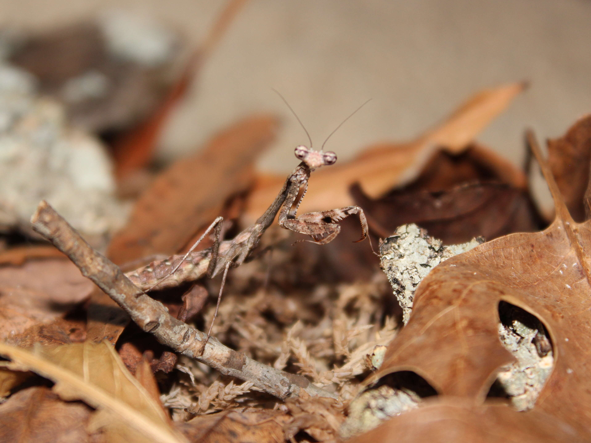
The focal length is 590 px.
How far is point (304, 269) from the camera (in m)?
0.102
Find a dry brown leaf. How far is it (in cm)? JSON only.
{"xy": [390, 157], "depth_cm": 11.3}
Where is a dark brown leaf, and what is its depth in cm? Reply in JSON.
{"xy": [458, 199], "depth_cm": 9.1}
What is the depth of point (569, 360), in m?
0.068
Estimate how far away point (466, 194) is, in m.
0.091
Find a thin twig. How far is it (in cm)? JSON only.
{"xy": [160, 316], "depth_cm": 7.4}
